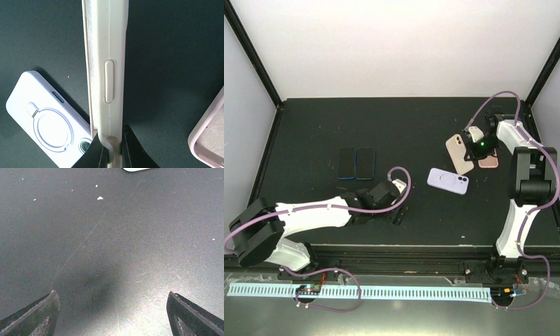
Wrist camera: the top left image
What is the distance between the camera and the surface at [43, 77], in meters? 0.165
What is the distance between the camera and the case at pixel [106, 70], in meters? 0.053
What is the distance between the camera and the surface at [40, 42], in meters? 0.160
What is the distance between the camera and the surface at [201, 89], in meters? 0.116
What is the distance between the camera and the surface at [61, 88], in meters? 0.163
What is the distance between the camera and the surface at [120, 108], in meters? 0.060
